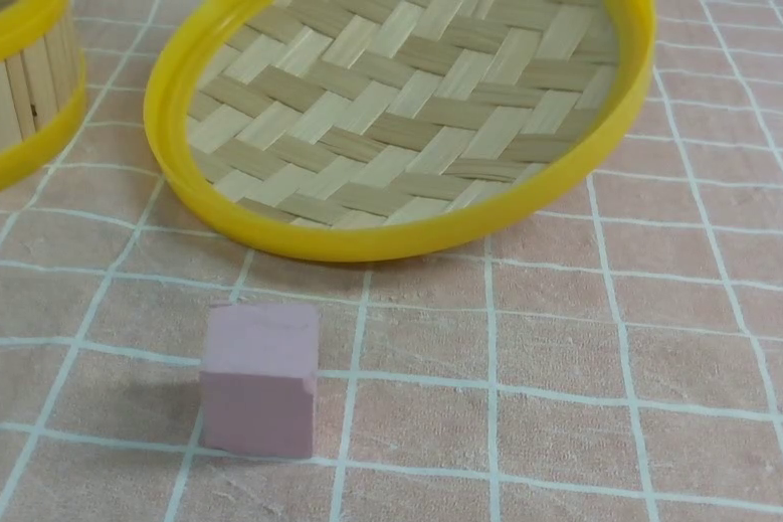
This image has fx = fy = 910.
the pink cube len (mm): 48
